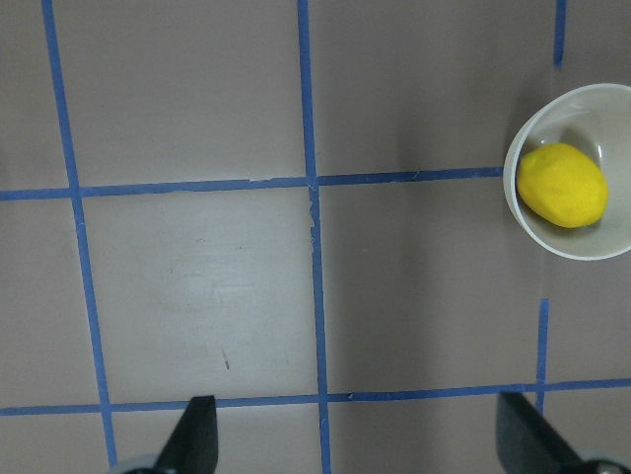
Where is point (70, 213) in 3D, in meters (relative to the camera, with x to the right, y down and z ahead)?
(-0.253, -0.026, 0.467)

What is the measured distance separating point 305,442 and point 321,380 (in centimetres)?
7.8

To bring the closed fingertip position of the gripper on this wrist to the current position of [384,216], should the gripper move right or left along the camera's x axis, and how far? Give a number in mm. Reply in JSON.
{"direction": "right", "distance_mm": 55}

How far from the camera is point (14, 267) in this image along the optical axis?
477 millimetres

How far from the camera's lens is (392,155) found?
45.9 cm

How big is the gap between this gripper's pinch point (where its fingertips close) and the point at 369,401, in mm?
372

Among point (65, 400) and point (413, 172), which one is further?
point (65, 400)

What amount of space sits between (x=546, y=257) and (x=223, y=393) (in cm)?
37.8

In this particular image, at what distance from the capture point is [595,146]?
458 mm

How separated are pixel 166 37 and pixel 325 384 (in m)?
0.391

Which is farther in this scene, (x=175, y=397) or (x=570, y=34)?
(x=175, y=397)

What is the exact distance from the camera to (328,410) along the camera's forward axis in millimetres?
511

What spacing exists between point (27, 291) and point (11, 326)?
4.4cm

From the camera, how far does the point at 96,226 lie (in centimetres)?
47.0

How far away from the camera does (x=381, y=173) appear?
1.516ft

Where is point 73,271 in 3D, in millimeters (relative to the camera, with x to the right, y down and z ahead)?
(-256, 34, 479)

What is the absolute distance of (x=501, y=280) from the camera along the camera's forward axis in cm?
48.4

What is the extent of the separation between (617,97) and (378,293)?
0.281 metres

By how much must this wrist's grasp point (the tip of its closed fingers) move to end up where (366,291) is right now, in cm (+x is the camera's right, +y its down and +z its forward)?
(3.9, -0.1, 32.5)

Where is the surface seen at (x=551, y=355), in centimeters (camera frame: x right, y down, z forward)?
(25.6, 12.8, 50.0)

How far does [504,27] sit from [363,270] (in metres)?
0.273

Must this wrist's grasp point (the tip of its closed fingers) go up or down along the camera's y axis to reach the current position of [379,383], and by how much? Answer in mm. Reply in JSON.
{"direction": "down", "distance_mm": 102}

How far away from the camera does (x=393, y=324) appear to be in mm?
492

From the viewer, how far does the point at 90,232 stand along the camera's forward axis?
47.1 cm

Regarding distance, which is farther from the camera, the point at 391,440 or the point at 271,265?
the point at 391,440
